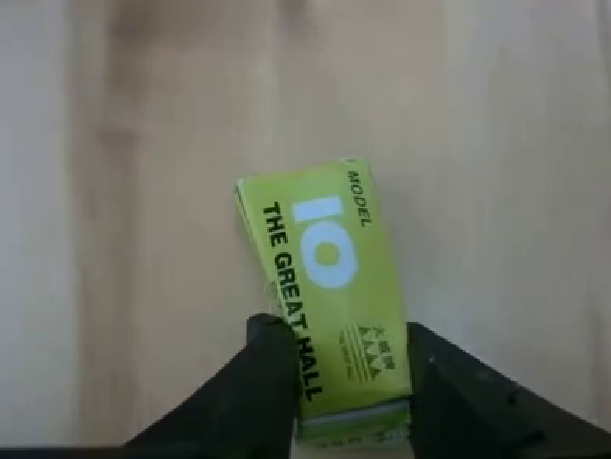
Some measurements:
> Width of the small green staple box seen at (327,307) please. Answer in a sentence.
For the small green staple box seen at (327,307), the width is 2.4 cm.
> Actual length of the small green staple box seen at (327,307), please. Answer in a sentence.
From one end to the other, the small green staple box seen at (327,307) is roughly 5.9 cm.
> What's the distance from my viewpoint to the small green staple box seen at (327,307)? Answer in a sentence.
Along the camera's viewing axis, the small green staple box seen at (327,307) is 9.9 cm out.
